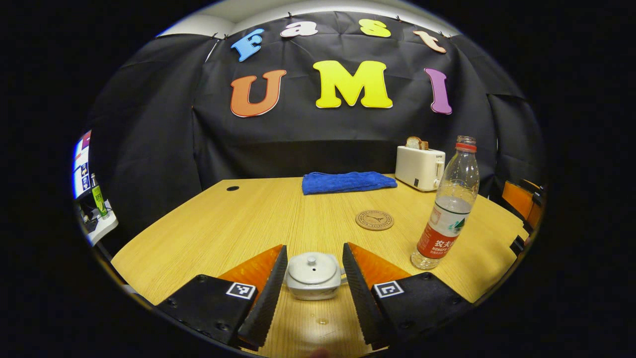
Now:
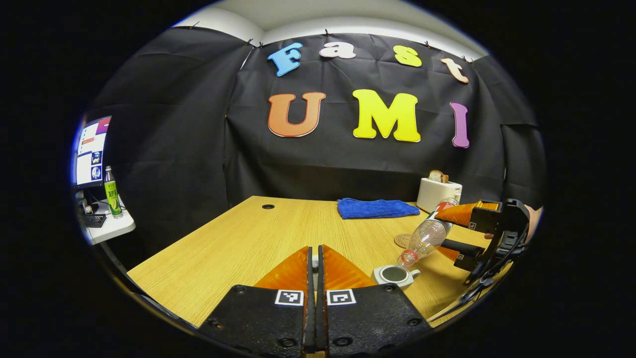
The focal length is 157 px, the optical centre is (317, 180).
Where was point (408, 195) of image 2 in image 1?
[385, 166]
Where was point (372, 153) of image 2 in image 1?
[338, 122]
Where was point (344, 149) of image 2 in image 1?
[308, 121]
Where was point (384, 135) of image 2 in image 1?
[350, 103]
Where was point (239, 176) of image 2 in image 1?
[211, 163]
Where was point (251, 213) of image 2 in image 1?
[214, 197]
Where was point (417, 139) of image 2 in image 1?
[389, 105]
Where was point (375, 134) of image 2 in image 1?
[340, 103]
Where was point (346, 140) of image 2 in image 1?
[309, 112]
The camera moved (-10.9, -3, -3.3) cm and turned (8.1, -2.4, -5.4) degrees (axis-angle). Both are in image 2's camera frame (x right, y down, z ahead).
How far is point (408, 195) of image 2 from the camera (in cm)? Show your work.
Match in image 1: (385, 166)
Lens distortion: too large to triangulate
Depth ~ 65.1 cm
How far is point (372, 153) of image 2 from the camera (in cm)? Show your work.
Match in image 1: (338, 122)
Lens distortion: too large to triangulate
Depth ~ 63.9 cm
